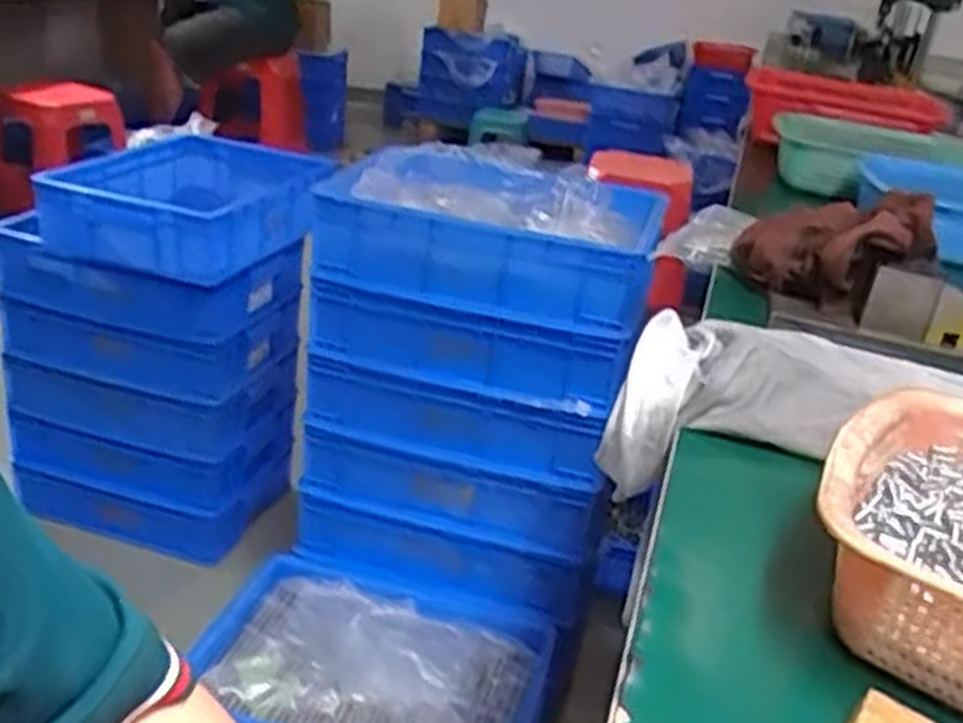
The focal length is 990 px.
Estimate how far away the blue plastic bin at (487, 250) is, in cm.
120.8
